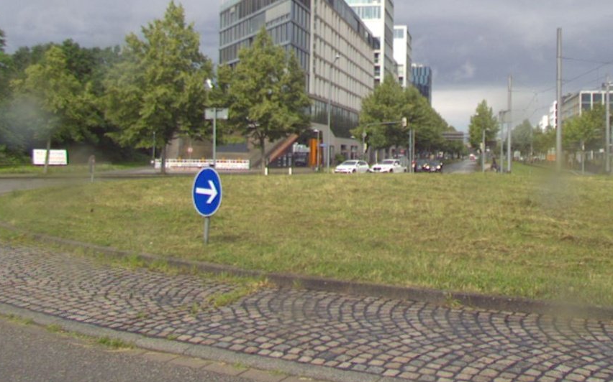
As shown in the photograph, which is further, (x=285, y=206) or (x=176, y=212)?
(x=285, y=206)

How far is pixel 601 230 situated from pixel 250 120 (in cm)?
4903

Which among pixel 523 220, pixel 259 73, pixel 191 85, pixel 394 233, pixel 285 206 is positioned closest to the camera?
pixel 394 233

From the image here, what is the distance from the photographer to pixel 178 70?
2200 inches

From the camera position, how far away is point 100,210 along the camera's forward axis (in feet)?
49.0

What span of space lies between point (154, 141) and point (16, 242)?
4584 cm

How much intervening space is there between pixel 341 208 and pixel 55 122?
137 ft

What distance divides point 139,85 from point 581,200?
4451 cm

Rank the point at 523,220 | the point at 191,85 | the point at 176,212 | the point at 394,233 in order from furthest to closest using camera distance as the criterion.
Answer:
1. the point at 191,85
2. the point at 176,212
3. the point at 523,220
4. the point at 394,233

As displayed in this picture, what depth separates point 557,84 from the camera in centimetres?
4021

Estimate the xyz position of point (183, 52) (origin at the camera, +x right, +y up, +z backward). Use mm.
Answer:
(-10061, 11217, -59739)

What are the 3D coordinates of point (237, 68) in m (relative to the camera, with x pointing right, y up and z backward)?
(-5.79, 10.26, -61.81)

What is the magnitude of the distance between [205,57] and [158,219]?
4745 centimetres

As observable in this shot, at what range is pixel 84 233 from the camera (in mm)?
10507

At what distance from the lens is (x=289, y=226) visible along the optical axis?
11089 millimetres

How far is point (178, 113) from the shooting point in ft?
183

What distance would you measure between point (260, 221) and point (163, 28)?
48.8 meters

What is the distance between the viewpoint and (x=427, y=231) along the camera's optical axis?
10.3 metres

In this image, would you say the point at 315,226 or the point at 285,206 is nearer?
the point at 315,226

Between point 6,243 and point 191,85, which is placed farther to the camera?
point 191,85

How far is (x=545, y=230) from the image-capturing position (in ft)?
32.4

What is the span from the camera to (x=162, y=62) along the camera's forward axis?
56.1m

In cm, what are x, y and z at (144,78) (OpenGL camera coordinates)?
(-1205, 830, -5493)
